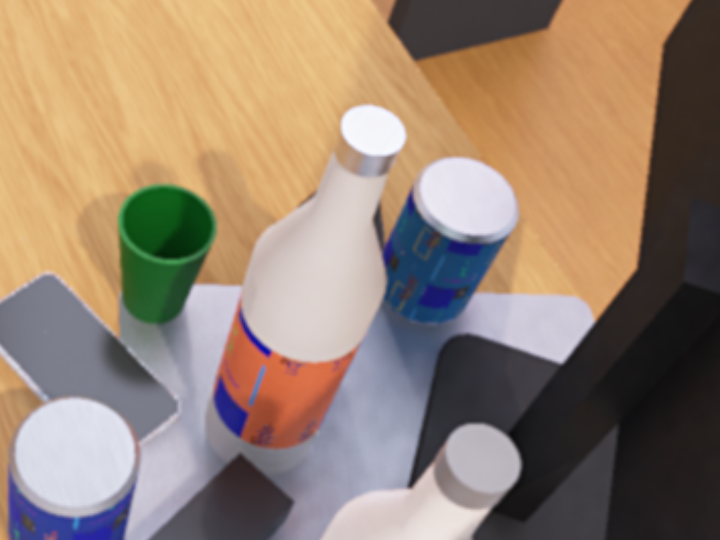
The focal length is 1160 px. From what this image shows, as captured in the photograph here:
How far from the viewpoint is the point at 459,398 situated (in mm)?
833

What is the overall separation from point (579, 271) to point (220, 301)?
3.986 feet

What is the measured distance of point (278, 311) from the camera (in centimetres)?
62.4

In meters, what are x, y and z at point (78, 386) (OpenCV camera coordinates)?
(-0.189, 0.079, 0.763)

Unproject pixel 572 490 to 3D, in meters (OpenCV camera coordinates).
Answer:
(0.143, 0.150, 0.814)

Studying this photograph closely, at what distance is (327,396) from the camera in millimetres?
703

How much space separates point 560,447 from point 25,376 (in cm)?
34.7

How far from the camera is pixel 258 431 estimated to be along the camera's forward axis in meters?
0.72

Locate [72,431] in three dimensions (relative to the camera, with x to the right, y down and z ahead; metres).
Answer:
(-0.161, 0.091, 0.633)

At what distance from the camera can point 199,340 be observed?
0.82m

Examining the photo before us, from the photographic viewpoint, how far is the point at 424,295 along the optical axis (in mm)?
843

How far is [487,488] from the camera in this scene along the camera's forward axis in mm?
460

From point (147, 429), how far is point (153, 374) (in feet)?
0.14

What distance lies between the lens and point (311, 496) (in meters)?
0.77

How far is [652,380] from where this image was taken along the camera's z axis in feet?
2.10
